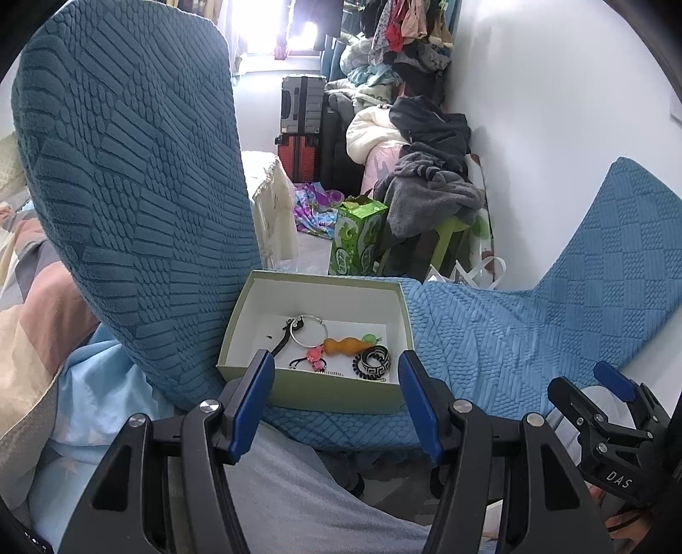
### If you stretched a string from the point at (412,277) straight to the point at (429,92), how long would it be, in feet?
Approx. 4 feet

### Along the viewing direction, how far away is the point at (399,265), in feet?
Approx. 4 feet

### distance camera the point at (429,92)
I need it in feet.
Approx. 4 feet

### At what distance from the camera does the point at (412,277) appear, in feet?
Approx. 4 feet

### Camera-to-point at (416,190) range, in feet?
Approx. 3 feet

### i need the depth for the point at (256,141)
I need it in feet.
Approx. 7 feet

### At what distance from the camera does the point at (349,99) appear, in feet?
Approx. 4 feet

